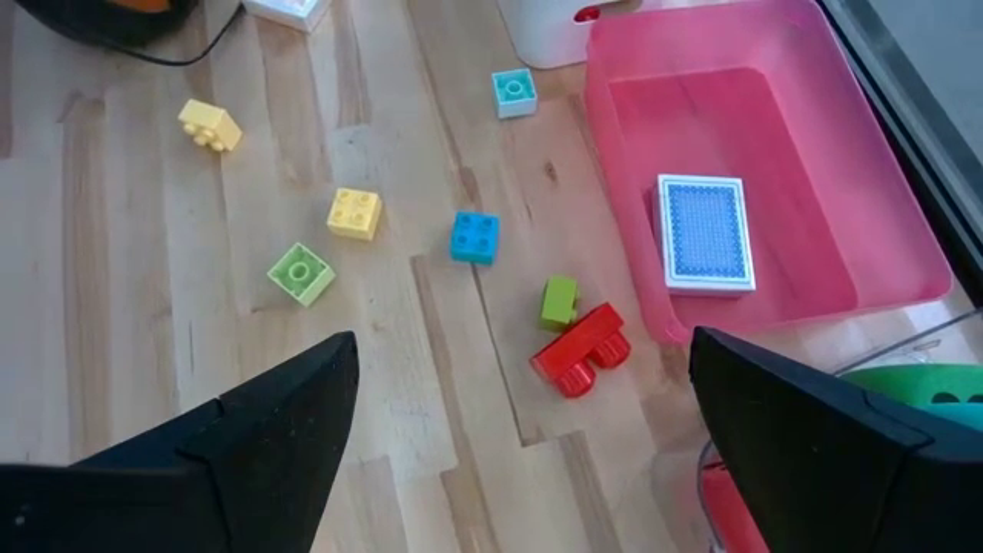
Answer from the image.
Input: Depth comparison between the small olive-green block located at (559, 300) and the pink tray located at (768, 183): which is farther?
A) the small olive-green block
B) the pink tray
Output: B
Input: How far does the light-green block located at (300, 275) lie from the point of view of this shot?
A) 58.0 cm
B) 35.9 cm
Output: B
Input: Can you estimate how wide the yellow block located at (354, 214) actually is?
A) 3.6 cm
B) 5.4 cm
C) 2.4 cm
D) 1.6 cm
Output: A
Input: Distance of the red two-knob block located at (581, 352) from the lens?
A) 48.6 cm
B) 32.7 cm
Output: B
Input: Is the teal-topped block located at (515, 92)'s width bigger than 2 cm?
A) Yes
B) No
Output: A
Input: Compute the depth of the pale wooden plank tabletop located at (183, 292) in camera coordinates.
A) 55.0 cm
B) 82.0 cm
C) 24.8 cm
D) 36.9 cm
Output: D
